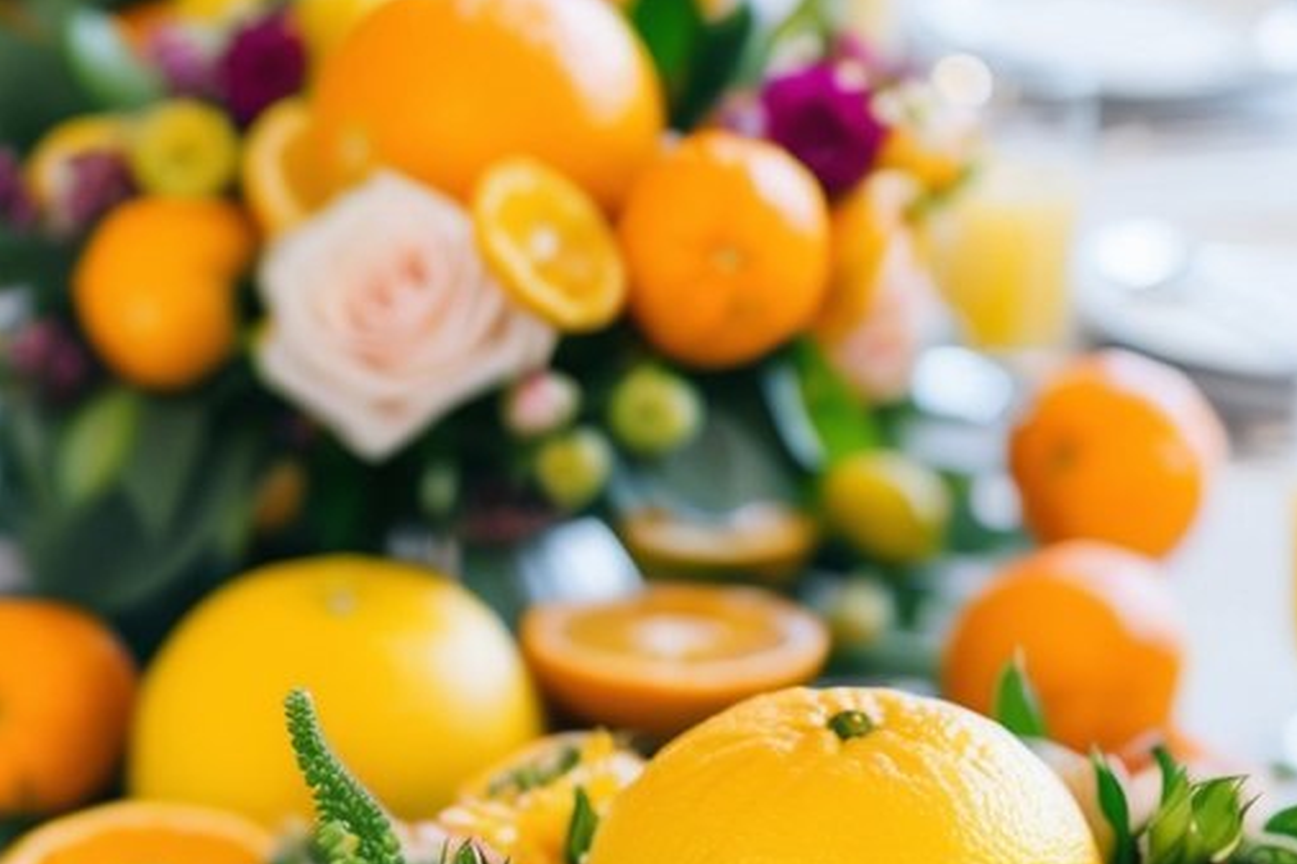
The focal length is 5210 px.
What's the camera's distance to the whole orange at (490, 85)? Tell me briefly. I'd estimate 180 centimeters.
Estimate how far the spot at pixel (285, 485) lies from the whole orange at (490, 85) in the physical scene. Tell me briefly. Roughly 16 centimeters in a straight line.
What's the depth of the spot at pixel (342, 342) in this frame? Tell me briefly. Somewhere near 178 centimeters.
